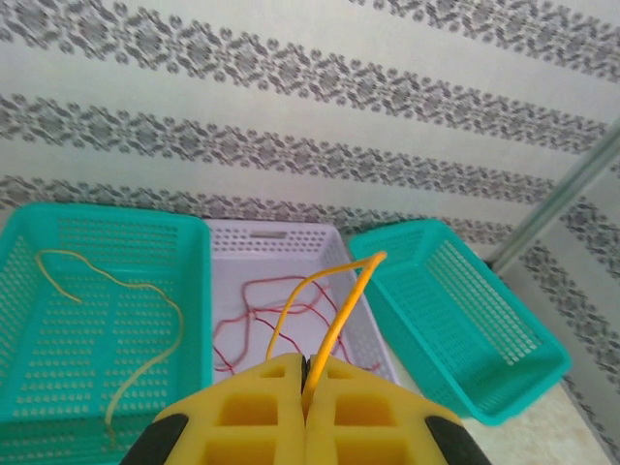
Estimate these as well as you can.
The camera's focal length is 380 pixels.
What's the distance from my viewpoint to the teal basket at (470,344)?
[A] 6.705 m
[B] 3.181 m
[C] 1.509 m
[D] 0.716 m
D
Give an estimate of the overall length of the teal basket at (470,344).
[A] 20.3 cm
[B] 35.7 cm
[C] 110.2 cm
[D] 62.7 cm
B
